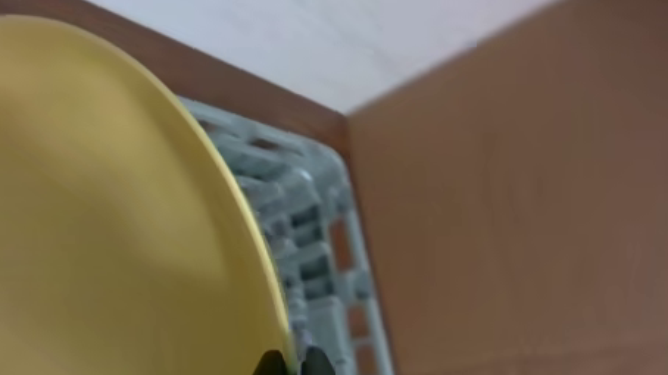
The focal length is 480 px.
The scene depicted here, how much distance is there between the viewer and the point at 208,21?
51.9cm

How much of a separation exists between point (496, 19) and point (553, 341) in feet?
1.320

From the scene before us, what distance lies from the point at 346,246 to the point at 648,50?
1.271 feet

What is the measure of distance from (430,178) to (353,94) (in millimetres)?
178

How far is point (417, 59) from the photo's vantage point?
0.696 m

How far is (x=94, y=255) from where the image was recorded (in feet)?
0.397

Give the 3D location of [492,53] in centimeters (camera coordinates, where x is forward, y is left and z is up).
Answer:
(66.4, -20.6, 17.5)

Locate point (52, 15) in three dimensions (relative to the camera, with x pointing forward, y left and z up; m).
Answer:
(0.422, 0.259, 0.159)

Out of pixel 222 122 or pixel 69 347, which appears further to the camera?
pixel 222 122

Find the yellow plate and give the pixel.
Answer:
(25,247)

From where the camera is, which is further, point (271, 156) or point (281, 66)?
point (281, 66)

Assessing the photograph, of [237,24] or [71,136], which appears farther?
[237,24]

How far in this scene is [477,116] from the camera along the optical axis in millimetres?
663

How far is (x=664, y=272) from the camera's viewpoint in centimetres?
51.8

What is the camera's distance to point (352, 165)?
777 millimetres

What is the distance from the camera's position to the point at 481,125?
657mm

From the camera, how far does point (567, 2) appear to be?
0.616 m

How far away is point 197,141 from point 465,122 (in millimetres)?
609
